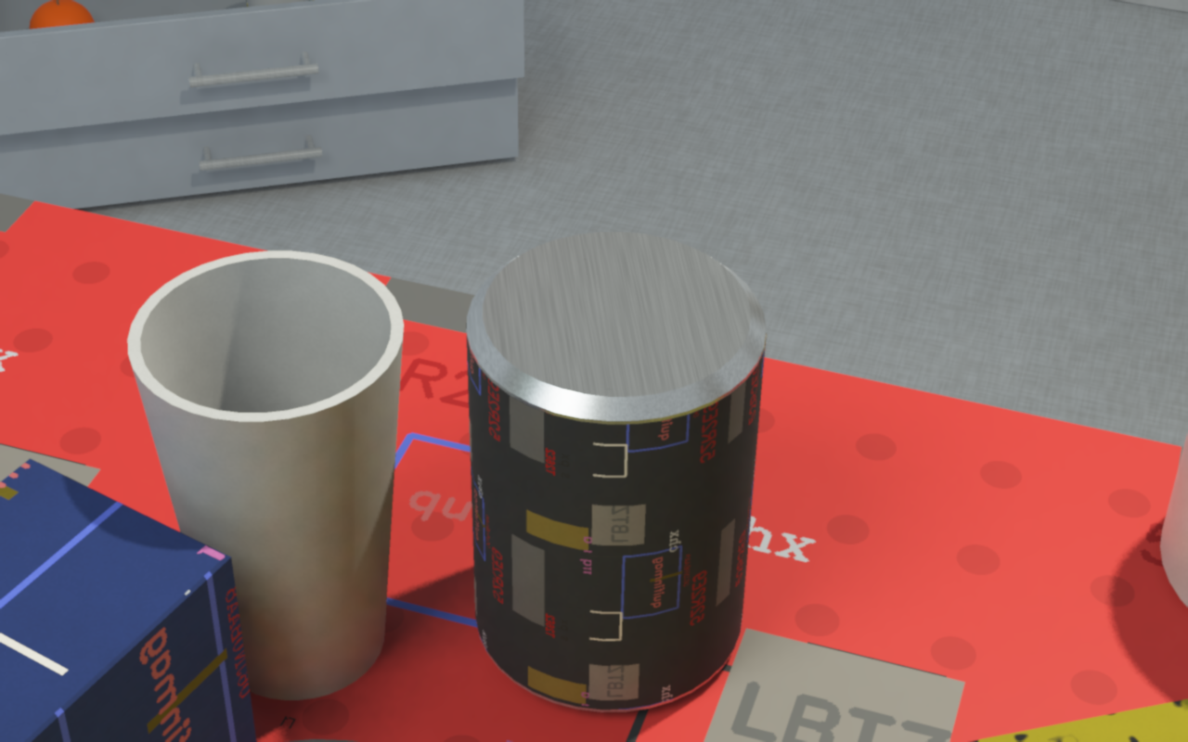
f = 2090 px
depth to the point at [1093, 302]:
2.193 metres
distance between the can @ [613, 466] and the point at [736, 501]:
0.044 metres
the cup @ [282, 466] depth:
0.495 metres
